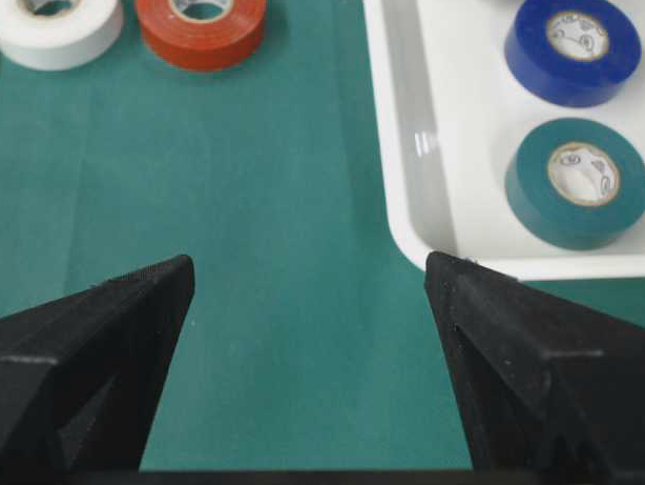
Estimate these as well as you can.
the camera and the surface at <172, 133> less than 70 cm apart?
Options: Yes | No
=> Yes
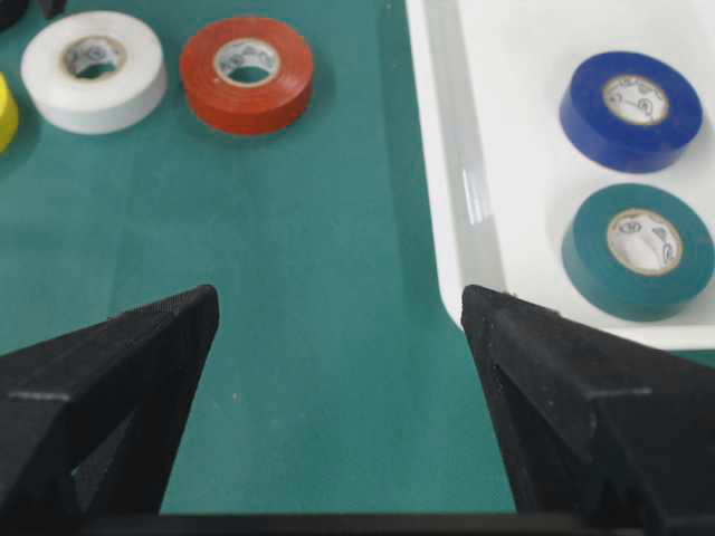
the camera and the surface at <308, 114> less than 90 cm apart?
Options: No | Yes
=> Yes
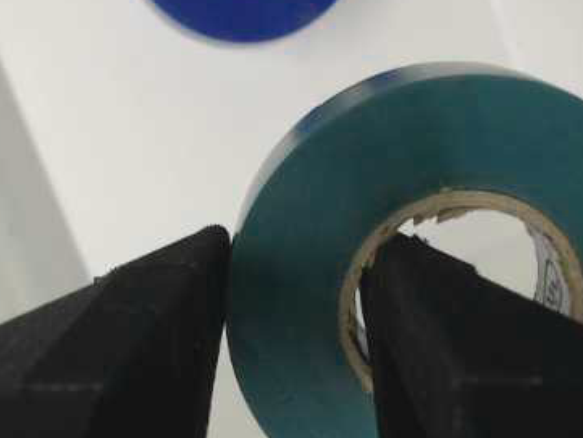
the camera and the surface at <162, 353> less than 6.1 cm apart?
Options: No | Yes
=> No
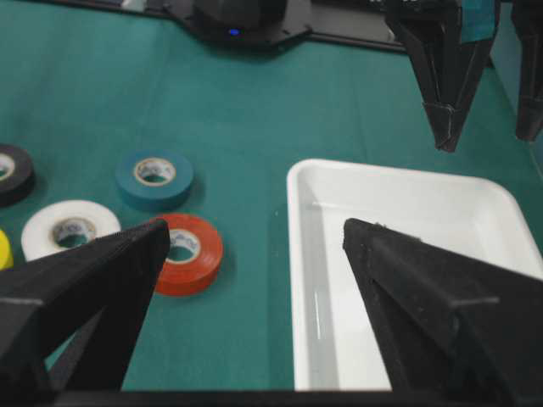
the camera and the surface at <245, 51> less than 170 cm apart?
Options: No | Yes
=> Yes
